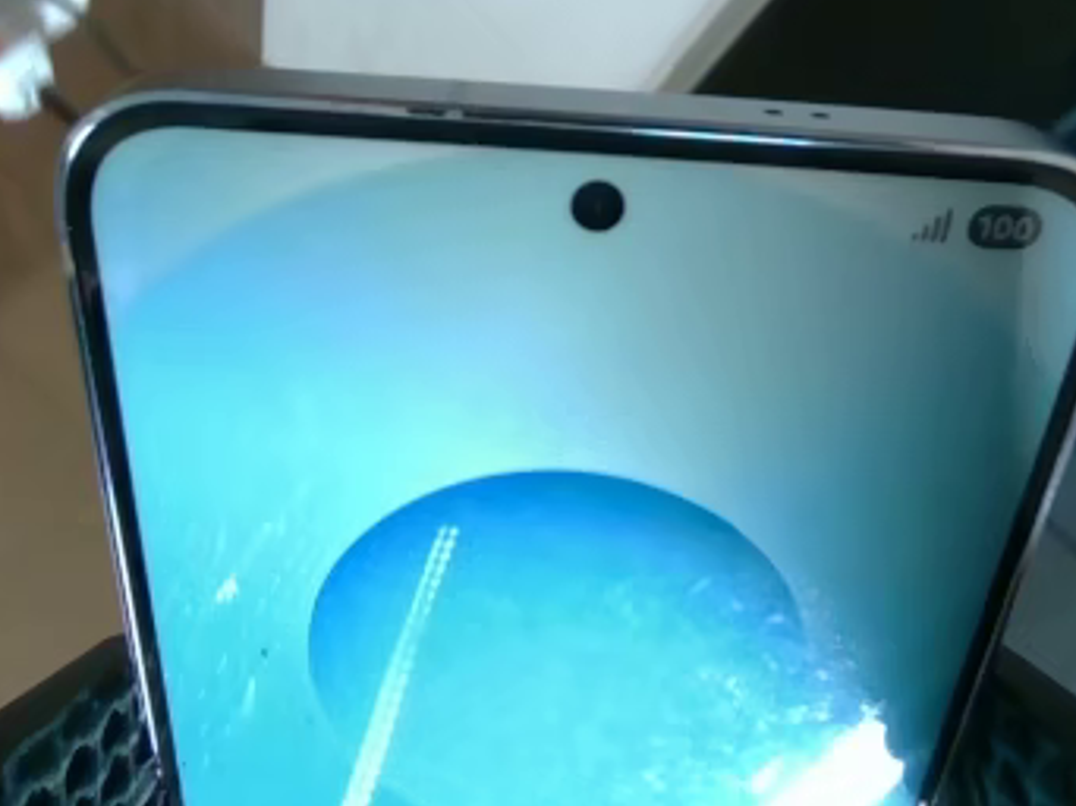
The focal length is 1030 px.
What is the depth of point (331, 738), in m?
0.09
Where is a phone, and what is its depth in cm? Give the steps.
Position in the image: (589, 376)
Endpoints: (105, 486), (1049, 486)
Span in pixels = 1049 - 105 = 944 px
True span ~ 7.0 cm
Depth = focal length * true span / span in pixels = 1030 * 7.0 / 944 = 7.6 cm
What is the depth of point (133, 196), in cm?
6.7
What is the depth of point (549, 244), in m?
0.07
